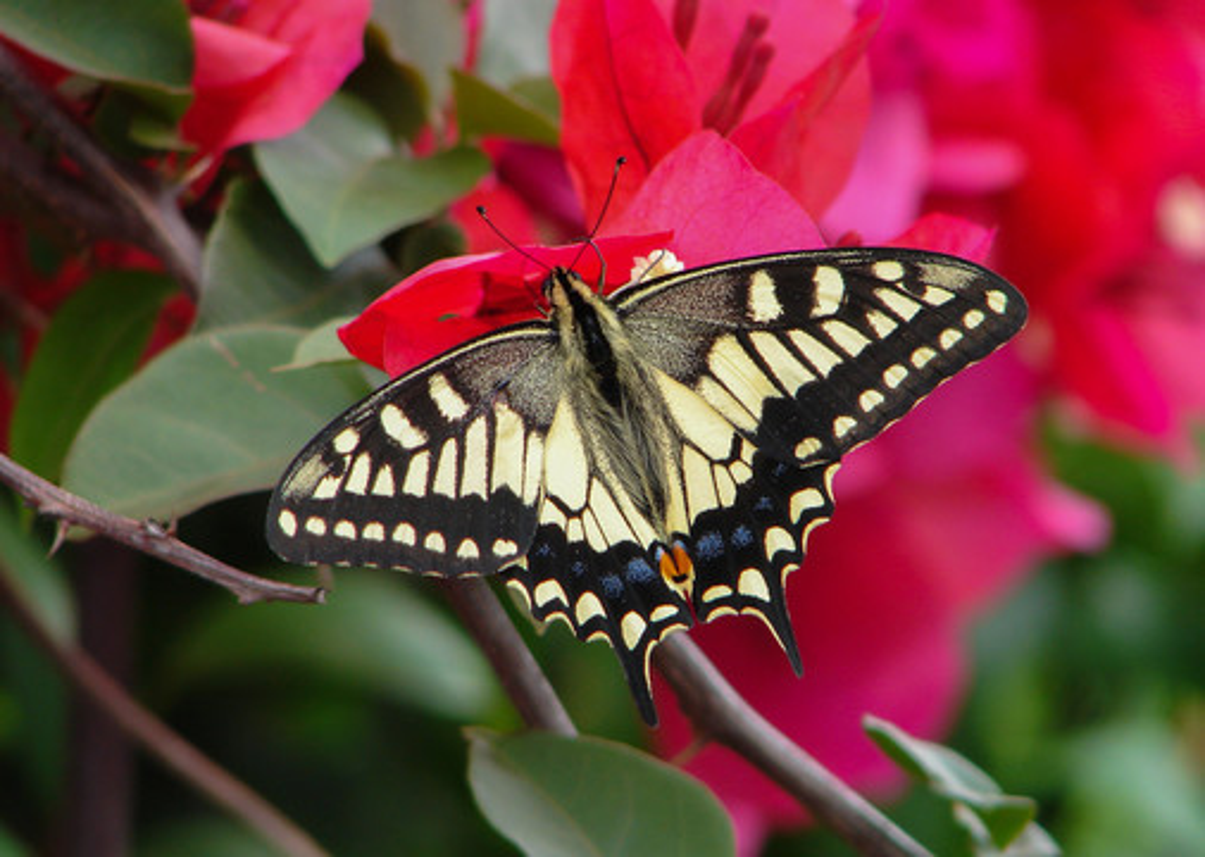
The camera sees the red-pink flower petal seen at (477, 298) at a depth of 7.4 inches.
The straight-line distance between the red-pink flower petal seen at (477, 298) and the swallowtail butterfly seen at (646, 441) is 1.3 inches.
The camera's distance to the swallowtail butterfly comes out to 8.4 inches.
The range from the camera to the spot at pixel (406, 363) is 7.3 inches.
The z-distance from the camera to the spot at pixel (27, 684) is 11.8 inches.
